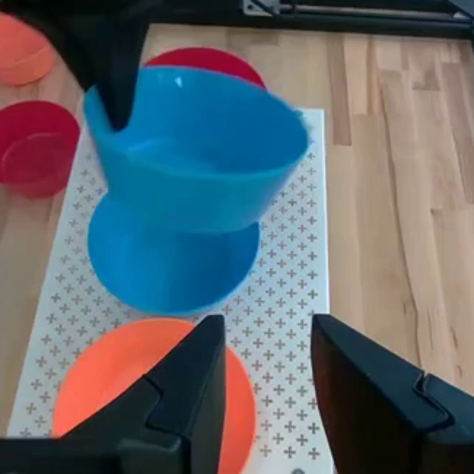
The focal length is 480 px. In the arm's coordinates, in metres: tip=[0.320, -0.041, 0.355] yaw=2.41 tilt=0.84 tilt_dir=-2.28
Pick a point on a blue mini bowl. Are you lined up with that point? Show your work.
Blue mini bowl: pixel (193, 139)
Spot straight below the gripper: (257, 449)
Offset right in the picture ≈ -0.041 m
Offset up in the picture ≈ 0.176 m
Picture right, in the arm's axes = (cos(yaw), sin(yaw)) = (cos(2.41), sin(2.41)) = (-0.744, 0.668)
Picture up, in the arm's axes = (-sin(yaw), cos(yaw)) = (-0.668, -0.744)
Move = offset right × picture right + offset up × picture up = -0.041 × (-0.744, 0.668) + 0.176 × (-0.668, -0.744) = (-0.087, -0.158) m
Target = tip + move = (0.320, -0.041) + (-0.087, -0.158) = (0.233, -0.199) m
Length of the move = √((-0.087)² + (-0.158)²) = 0.180 m
Lined up (within 0.02 m)? 0.180 ≥ 0.02, so no
